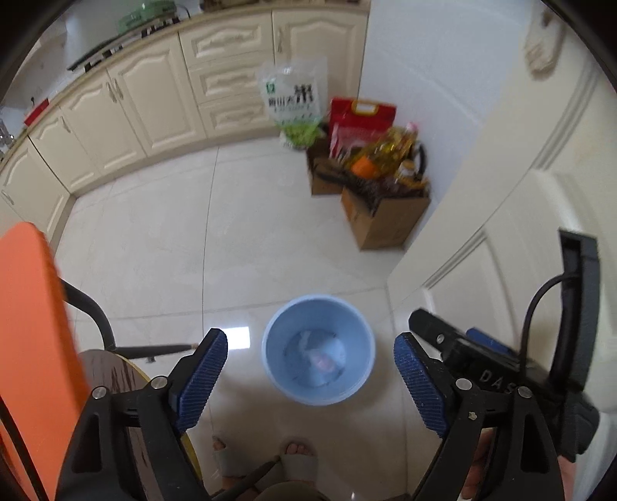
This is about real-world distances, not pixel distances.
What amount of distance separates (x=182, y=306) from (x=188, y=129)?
0.92 m

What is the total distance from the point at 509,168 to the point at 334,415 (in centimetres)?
75.0

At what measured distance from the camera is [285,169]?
104.5cm

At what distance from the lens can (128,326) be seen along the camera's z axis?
753 millimetres

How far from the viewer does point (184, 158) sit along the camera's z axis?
3.631 feet

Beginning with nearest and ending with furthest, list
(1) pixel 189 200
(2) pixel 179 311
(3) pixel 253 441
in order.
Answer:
(3) pixel 253 441, (2) pixel 179 311, (1) pixel 189 200

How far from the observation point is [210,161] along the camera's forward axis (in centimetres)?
108.6

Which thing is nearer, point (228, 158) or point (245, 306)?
point (245, 306)

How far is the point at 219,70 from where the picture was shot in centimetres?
77.9

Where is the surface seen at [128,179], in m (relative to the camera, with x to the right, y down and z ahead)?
(-1.064, -0.533, 1.074)

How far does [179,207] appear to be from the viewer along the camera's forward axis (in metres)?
0.97

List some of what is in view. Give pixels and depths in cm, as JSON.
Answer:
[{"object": "cream cabinets", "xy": [127, 112], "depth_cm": 77.0}, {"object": "kitchen floor", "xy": [162, 247], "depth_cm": 89.0}]

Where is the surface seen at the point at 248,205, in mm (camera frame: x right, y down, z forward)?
(-254, -267, 962)

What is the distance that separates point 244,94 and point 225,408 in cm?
132.5

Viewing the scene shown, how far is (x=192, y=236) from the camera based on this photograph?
0.91 metres

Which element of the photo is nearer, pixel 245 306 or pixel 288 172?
pixel 245 306

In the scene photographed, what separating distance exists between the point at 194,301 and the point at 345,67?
1.22 meters

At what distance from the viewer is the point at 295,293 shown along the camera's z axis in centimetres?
81.2
